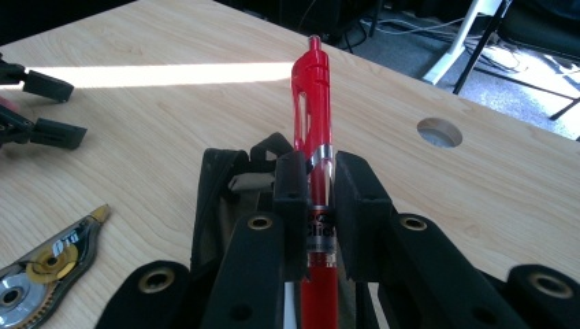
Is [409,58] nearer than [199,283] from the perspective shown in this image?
No

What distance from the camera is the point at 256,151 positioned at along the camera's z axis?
23.4 centimetres

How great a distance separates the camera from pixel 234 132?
1.055ft

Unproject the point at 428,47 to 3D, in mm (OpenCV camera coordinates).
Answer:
(808, -676, 1715)

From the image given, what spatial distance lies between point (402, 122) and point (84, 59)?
16.77 inches

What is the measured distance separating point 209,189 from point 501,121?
35.3 centimetres

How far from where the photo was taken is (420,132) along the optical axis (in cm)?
34.3

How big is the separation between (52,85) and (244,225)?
1.217ft

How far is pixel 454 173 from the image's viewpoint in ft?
0.970

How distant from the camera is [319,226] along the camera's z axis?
0.099 meters

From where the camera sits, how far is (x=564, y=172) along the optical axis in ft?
0.995

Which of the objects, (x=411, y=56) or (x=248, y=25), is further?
(x=411, y=56)

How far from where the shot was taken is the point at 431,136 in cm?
34.1

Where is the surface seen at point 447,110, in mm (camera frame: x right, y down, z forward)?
(194, -65, 362)

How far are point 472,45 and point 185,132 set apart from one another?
1.853 m

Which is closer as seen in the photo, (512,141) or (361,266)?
(361,266)

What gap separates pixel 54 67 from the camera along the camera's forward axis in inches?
15.22
